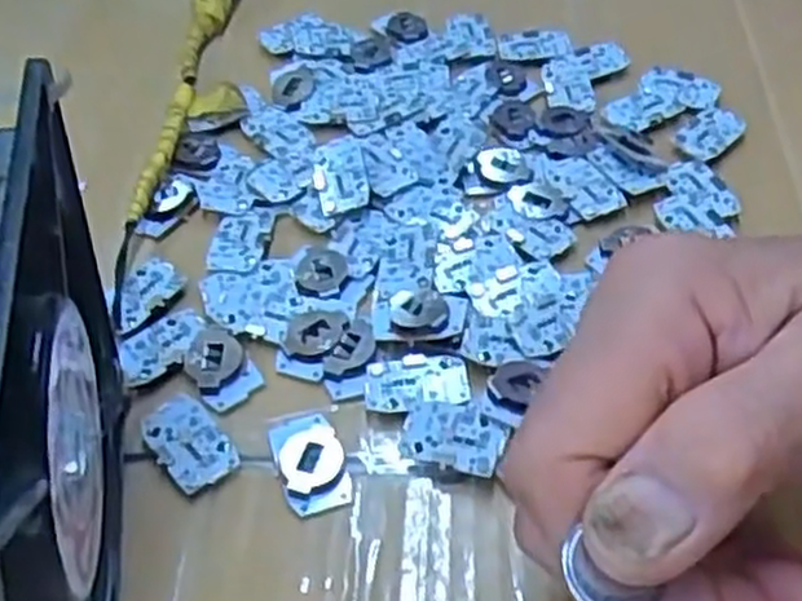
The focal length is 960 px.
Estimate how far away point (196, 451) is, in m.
0.265
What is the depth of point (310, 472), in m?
0.261
